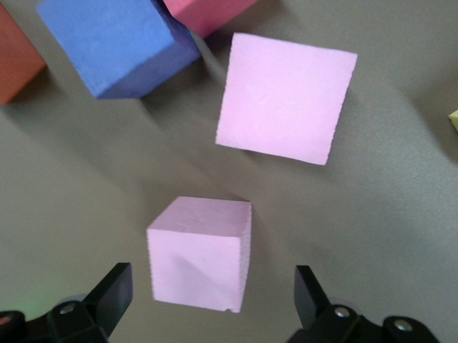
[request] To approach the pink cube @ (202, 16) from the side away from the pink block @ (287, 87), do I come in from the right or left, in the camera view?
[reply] left
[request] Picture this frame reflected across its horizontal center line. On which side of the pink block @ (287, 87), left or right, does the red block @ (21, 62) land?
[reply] left
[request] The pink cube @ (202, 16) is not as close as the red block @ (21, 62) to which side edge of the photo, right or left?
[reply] left
